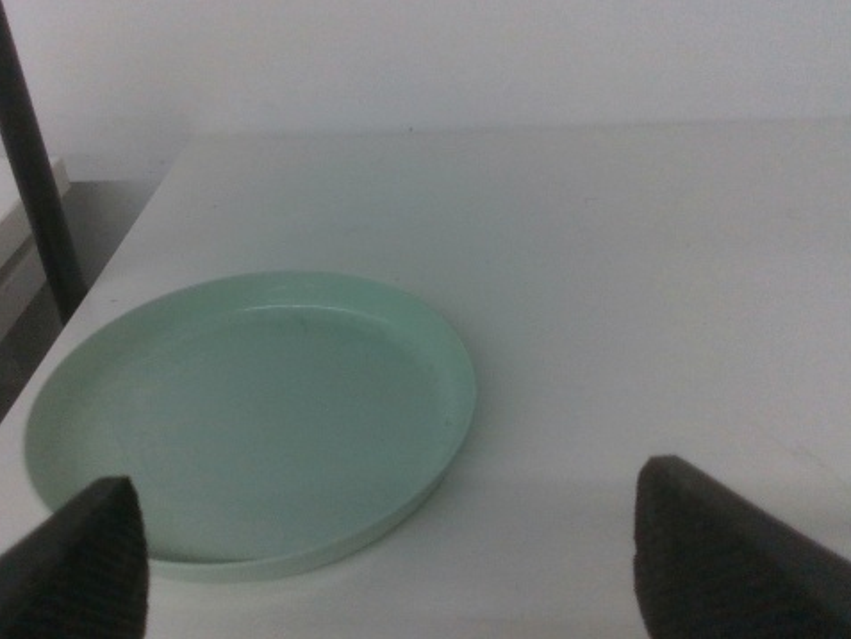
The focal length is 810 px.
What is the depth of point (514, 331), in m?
0.40
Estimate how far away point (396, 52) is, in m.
0.58
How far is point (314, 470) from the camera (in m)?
0.32
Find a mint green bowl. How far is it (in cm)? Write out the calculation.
Position in the image: (254, 416)
Edge pixels: (27, 424), (470, 424)
Size in pixels = 470 - 27 = 443 px
True size ≈ 18.4 cm
Depth = focal length × true size / size in pixels = 810 × 18.4 / 443 = 33.6 cm
